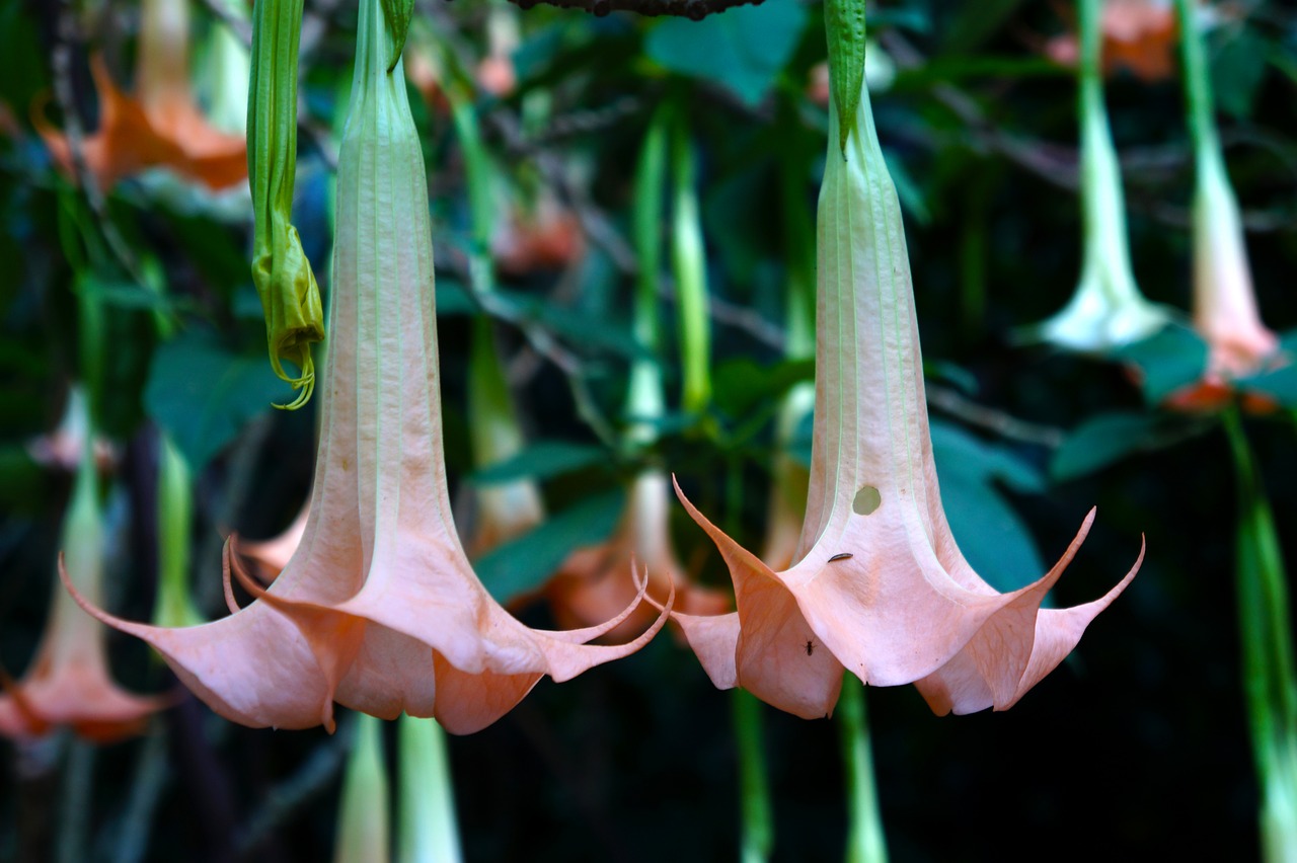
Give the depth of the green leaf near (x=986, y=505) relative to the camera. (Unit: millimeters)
739 mm
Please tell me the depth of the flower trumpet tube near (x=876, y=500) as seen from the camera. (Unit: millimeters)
546 mm
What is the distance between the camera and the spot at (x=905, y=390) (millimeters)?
550 mm
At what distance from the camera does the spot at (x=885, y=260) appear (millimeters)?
555 mm
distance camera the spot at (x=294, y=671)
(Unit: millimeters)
506 mm
